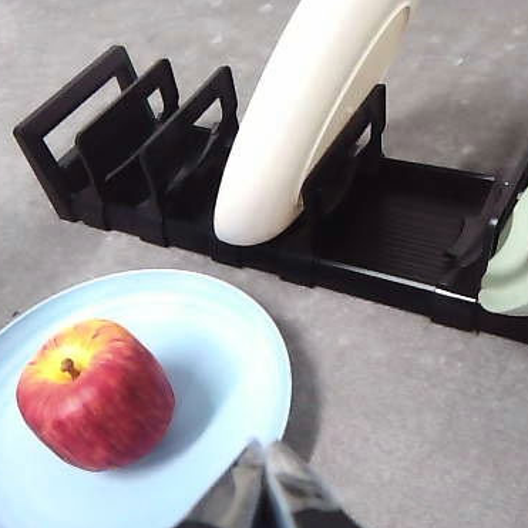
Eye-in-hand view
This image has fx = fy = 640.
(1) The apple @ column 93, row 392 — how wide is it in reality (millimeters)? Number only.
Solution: 73
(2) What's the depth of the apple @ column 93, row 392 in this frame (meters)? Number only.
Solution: 0.285
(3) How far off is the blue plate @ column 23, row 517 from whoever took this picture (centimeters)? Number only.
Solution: 32.7
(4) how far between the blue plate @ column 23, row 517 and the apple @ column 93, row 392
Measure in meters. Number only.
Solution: 0.091
